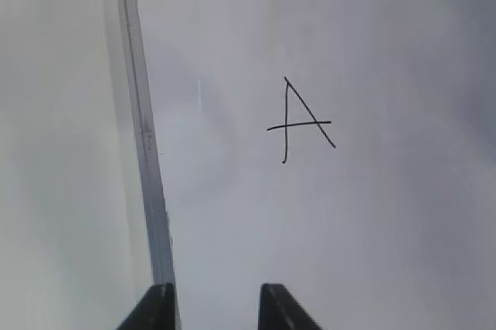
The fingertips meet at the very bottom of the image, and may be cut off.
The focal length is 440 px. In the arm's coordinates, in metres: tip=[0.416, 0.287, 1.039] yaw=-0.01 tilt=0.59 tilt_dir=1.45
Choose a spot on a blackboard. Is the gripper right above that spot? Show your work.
Blackboard: at (158, 206)
Going straight down, the gripper lands at: (191, 308)
Gap right in the picture: about -0.031 m
Gap up in the picture: about 0.085 m
Picture right, in the arm's axes = (cos(yaw), sin(yaw)) = (cos(-0.01), sin(-0.01)) = (1.000, -0.010)
Picture up, in the arm's axes = (-sin(yaw), cos(yaw)) = (0.010, 1.000)
Move = gap right * picture right + gap up * picture up = -0.031 * (1.000, -0.010) + 0.085 * (0.010, 1.000) = (-0.030, 0.085) m
Target = tip + move = (0.416, 0.287) + (-0.030, 0.085) = (0.386, 0.372) m
Length of the move = sqrt((-0.030)^2 + 0.085^2) = 0.090 m
Lined up (within 0.02 m)? 0.090 >= 0.02, so no
